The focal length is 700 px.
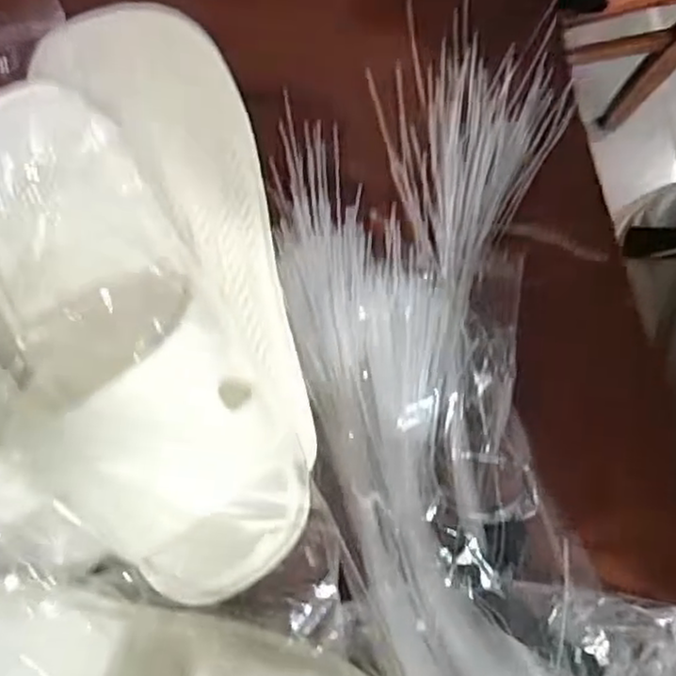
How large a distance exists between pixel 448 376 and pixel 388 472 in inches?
2.51

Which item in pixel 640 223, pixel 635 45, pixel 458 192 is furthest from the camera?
pixel 635 45

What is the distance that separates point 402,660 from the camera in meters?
0.371

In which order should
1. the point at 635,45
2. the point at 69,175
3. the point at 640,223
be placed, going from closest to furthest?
1. the point at 69,175
2. the point at 640,223
3. the point at 635,45

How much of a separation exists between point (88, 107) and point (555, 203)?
0.885 feet

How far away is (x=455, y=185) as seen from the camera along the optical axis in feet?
1.394

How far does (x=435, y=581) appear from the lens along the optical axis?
1.230 ft

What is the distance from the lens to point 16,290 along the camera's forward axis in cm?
34.3

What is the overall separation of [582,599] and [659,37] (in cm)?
90.1

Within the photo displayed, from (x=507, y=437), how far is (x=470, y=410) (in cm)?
2.6

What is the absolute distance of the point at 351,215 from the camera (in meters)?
0.414

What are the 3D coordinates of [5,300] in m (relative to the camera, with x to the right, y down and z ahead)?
(-0.167, -0.018, 0.343)

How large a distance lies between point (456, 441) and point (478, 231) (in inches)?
4.86

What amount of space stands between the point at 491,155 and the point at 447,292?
0.092 meters

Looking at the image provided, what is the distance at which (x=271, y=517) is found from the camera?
0.342 metres

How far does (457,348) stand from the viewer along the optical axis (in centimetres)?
39.9

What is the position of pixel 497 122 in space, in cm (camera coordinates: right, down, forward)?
(9.6, -12.9, 43.4)

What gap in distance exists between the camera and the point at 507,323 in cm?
40.2

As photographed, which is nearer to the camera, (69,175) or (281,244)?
(69,175)

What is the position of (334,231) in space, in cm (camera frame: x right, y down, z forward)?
(-0.3, -6.3, 41.8)

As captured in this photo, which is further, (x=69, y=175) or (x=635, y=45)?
(x=635, y=45)

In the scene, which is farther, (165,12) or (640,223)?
(640,223)

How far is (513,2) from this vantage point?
0.467m
